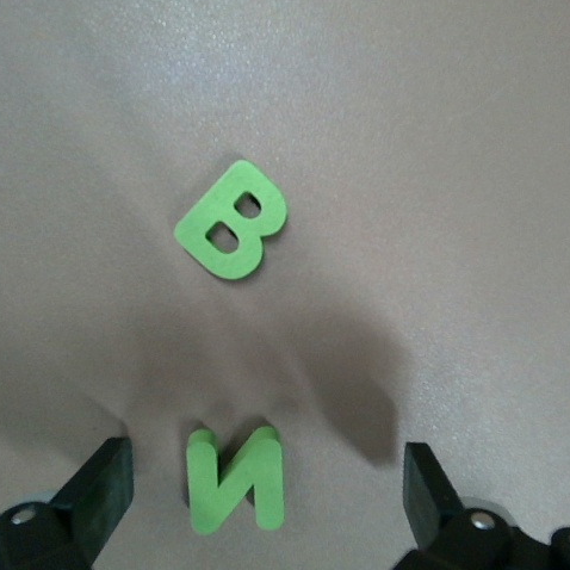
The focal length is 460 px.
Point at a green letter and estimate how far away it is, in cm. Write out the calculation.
Position in the image: (255, 465)
Endpoints: (188, 482), (281, 478)
Size in pixels = √((281 − 188)² + (482 − 478)²) = 93 px
Real size ≈ 2.9 cm
Distance = focal length × real size / size in pixels = 460 × 2.9 / 93 = 14.3 cm
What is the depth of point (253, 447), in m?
0.14
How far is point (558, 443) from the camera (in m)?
0.16
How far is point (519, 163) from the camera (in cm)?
14.4
